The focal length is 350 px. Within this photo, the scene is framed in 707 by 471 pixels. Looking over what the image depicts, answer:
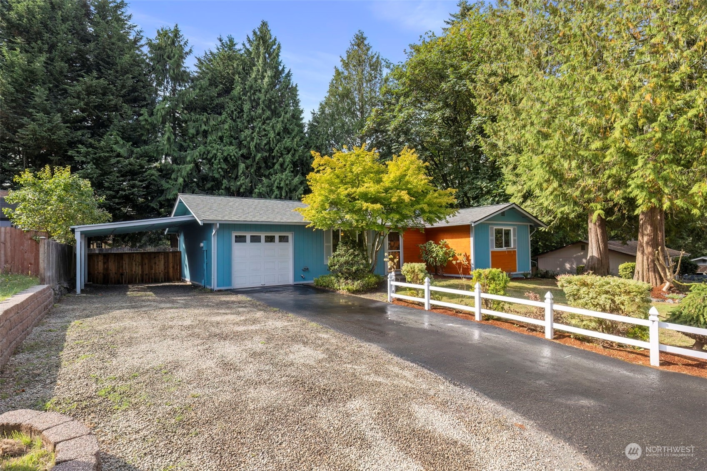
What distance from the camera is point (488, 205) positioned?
1869cm

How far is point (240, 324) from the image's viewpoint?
7492mm

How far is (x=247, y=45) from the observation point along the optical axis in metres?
30.4

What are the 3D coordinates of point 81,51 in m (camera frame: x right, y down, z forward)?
(-17.29, -11.68, 22.45)

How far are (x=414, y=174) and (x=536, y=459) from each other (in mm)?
9737

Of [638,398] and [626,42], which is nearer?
[638,398]

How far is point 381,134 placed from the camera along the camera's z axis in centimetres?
2712

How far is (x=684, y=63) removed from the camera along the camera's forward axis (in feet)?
34.4

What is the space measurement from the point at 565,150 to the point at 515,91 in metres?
5.88

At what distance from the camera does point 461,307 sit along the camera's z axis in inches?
322

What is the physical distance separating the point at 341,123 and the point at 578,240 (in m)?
20.5

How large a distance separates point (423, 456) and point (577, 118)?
12.6 metres

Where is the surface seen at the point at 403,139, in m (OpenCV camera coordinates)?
(3.59, -6.91, 25.38)

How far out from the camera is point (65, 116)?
67.5 feet

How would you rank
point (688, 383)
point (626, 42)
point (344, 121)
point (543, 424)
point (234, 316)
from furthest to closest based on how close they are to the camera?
point (344, 121)
point (626, 42)
point (234, 316)
point (688, 383)
point (543, 424)

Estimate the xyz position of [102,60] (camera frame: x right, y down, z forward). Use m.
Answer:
(-16.61, -11.60, 23.36)

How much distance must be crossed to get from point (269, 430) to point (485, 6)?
28.9m

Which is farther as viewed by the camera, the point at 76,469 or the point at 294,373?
the point at 294,373

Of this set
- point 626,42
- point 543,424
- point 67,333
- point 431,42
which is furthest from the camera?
point 431,42

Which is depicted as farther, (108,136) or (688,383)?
(108,136)

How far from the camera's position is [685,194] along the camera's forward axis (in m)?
10.4

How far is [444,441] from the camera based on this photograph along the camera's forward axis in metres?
3.13

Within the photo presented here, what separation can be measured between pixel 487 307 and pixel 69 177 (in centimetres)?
1604
